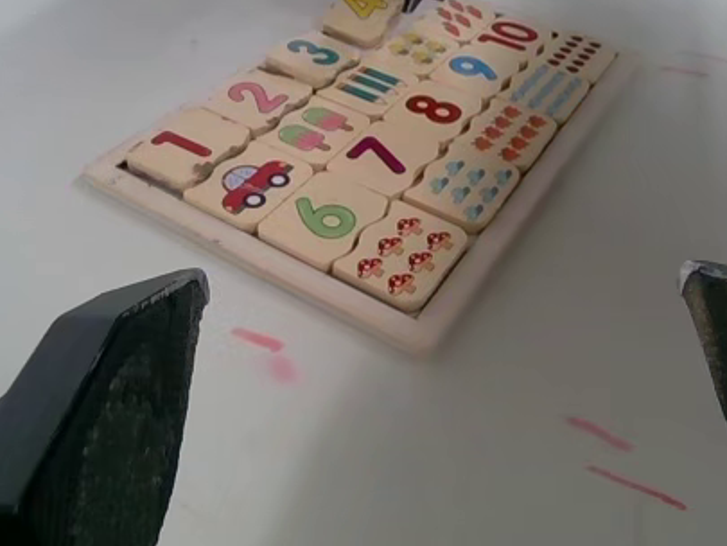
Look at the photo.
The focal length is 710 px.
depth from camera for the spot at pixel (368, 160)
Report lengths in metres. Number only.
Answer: 0.236
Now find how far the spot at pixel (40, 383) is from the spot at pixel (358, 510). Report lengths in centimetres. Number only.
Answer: 10.4
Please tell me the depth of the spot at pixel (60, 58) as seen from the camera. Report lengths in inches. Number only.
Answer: 10.8
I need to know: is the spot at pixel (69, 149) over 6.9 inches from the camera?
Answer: Yes.
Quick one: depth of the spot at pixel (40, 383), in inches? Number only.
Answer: 2.6
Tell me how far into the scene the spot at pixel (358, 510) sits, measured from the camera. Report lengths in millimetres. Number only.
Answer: 158
